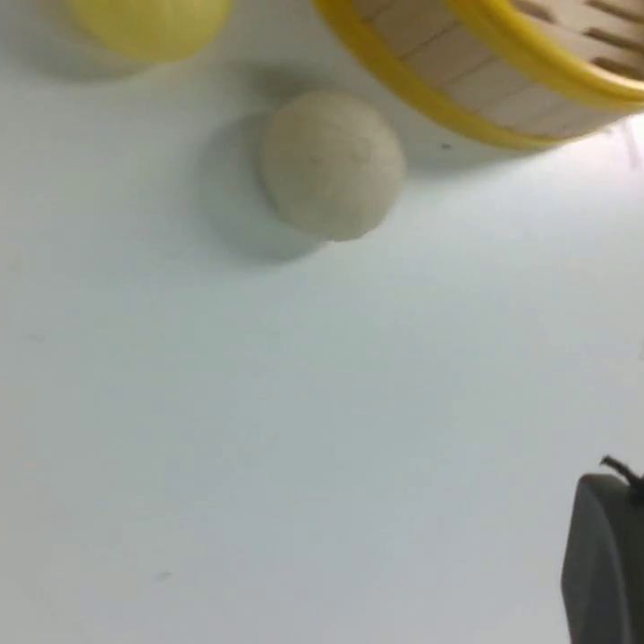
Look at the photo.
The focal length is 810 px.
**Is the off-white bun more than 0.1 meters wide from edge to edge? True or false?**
False

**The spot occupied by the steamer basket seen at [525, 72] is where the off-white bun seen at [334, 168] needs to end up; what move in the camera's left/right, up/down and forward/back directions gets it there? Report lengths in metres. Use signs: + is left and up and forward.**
-0.068, +0.038, +0.022

